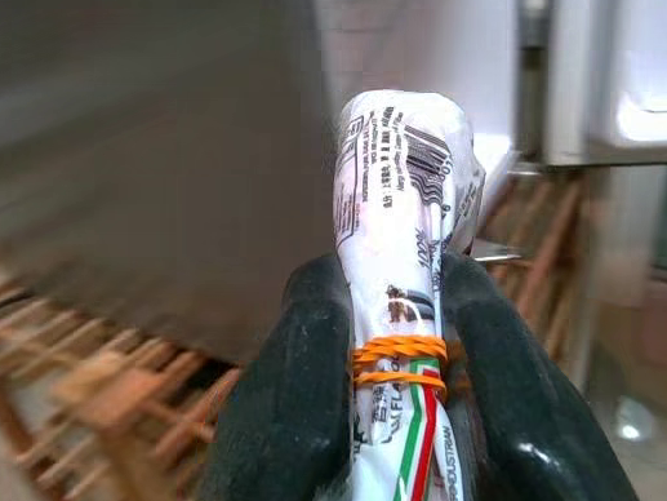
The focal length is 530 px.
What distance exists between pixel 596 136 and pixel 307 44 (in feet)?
1.36

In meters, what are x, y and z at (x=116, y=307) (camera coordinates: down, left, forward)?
(0.051, 0.191, 0.467)

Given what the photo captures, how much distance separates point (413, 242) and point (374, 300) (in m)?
0.01

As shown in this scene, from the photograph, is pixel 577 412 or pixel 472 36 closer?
pixel 577 412

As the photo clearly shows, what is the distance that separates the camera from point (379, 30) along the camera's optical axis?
0.60m

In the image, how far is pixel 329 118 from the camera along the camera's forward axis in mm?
259

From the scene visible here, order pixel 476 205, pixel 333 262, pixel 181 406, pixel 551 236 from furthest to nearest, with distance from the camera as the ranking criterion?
pixel 551 236
pixel 181 406
pixel 476 205
pixel 333 262

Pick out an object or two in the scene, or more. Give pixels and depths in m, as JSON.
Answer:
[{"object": "rolled packet", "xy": [396, 315], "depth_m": 0.077}]

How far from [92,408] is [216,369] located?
0.291 ft

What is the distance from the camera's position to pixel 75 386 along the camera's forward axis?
1.308 feet

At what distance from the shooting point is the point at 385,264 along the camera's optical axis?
82 millimetres

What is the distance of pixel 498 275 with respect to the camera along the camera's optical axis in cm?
46.5

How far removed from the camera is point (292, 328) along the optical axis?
70 millimetres

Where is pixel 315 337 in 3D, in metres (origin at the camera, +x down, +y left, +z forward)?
(0.011, 0.002, 0.068)

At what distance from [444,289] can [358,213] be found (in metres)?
0.02

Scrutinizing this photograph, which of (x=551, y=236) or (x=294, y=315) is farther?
(x=551, y=236)

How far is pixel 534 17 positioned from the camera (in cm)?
52.3

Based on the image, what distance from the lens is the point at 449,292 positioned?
7.9 centimetres
